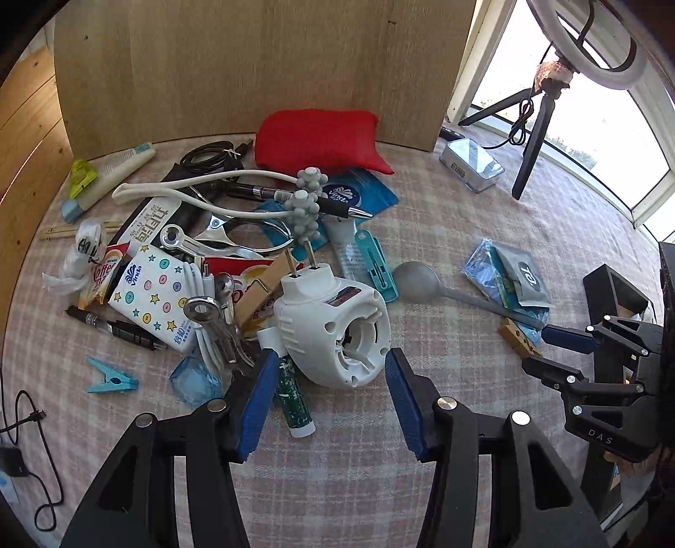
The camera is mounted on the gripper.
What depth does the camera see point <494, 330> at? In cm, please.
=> Roughly 19.1 cm.
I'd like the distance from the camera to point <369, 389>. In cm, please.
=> Roughly 16.4 cm.
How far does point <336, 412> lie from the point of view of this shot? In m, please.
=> Roughly 0.156 m.
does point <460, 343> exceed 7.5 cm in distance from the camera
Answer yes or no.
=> Yes.
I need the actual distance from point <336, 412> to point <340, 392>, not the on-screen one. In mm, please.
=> Roughly 14 mm.
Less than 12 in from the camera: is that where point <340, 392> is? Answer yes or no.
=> Yes.
